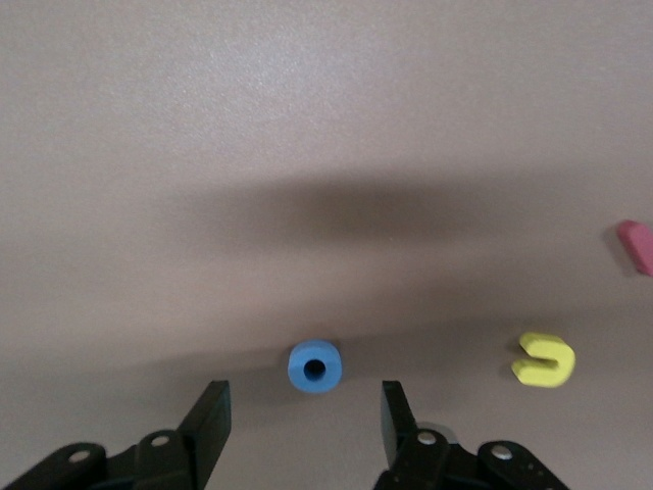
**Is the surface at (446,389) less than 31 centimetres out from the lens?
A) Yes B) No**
A) Yes

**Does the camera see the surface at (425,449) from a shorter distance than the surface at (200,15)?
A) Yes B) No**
A) Yes

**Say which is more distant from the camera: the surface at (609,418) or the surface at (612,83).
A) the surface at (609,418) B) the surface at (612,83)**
A) the surface at (609,418)

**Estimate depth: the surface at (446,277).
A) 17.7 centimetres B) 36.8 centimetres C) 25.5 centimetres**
A) 17.7 centimetres

